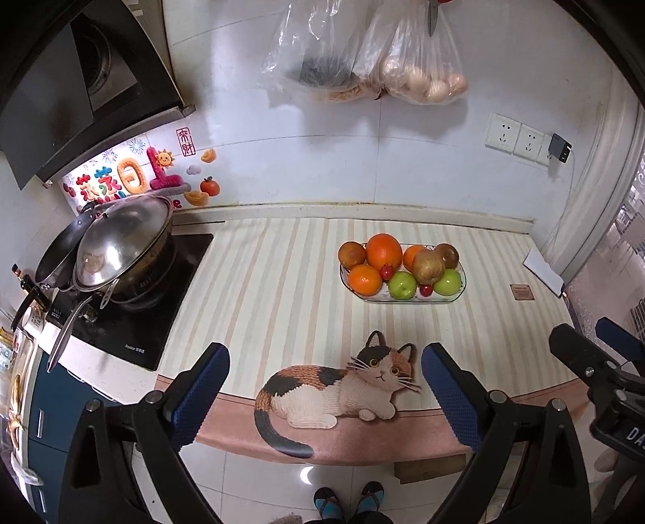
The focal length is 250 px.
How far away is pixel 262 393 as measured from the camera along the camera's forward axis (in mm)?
380

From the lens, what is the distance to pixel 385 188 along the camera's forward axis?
592 mm

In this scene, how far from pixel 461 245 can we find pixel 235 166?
0.623 meters

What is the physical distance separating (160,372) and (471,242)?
814mm

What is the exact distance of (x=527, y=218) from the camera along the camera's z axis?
0.581 meters

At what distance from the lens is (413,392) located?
14.41 inches

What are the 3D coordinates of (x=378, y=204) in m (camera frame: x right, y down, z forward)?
(0.144, -0.183, 0.628)

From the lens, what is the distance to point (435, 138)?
46.2 centimetres

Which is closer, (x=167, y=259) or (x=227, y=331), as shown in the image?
(x=227, y=331)

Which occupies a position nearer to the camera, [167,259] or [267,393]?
[267,393]

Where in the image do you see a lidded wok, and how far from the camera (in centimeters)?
[121,242], 39.0 centimeters

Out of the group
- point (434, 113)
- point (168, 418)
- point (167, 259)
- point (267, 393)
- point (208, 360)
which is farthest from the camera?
point (167, 259)

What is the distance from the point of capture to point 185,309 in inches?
19.44

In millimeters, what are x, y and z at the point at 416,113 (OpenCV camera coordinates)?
(200, -344, 425)

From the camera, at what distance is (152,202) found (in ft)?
1.607

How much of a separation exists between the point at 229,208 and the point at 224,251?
0.141 m

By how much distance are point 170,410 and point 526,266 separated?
0.773 metres

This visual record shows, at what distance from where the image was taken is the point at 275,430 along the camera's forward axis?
0.336 m
